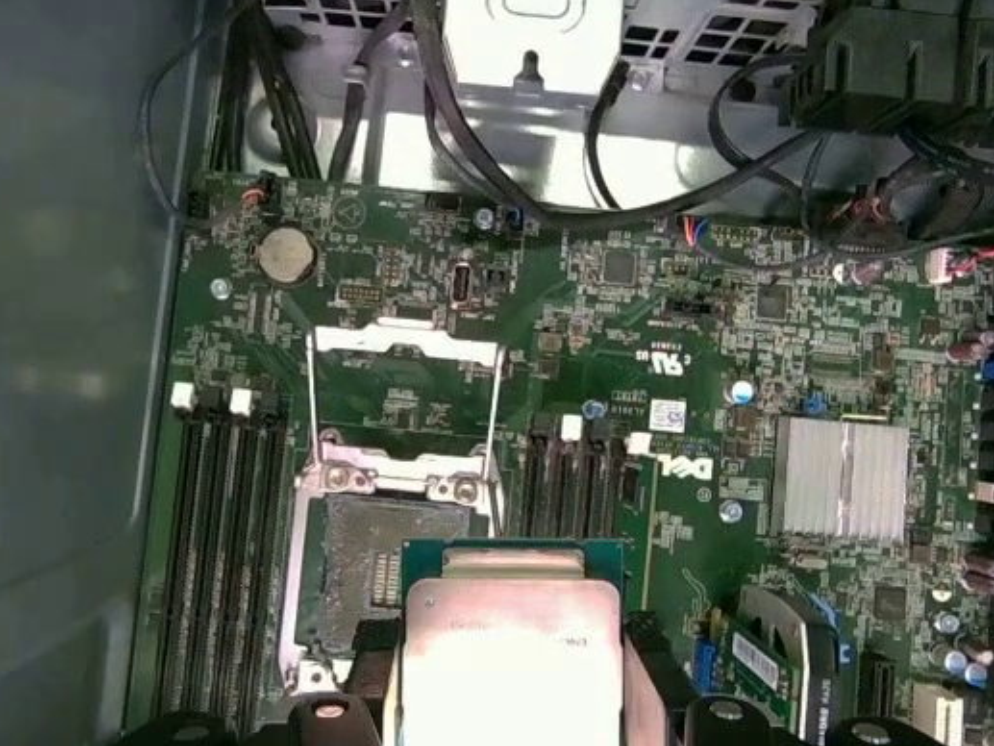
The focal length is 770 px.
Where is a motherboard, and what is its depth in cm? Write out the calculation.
Pixel: (404, 366)
Endpoints: (159, 448), (975, 481)
Size in the image = √((975 − 159)² + (481 − 448)²) = 817 px
Real size ≈ 30.1 cm
Distance = focal length × real size ÷ size in the image = 770 × 30.1 ÷ 817 = 28.4 cm
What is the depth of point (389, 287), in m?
0.28
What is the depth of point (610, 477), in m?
0.27
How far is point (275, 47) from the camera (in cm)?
29.8
